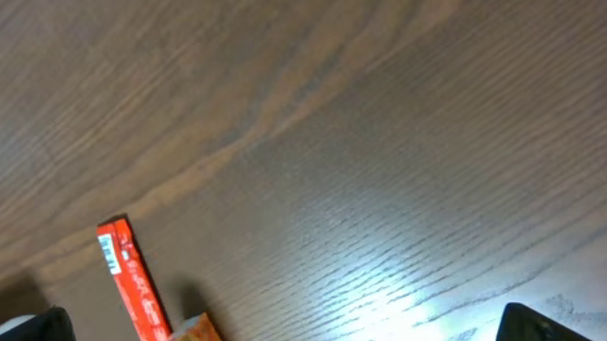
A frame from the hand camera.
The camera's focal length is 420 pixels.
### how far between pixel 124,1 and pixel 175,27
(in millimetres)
44 mm

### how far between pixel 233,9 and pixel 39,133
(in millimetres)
196 mm

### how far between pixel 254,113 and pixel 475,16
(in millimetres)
146 mm

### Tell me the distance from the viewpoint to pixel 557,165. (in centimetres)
25.2 cm

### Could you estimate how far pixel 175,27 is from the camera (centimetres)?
29.1 cm

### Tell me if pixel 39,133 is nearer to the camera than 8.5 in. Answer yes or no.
no

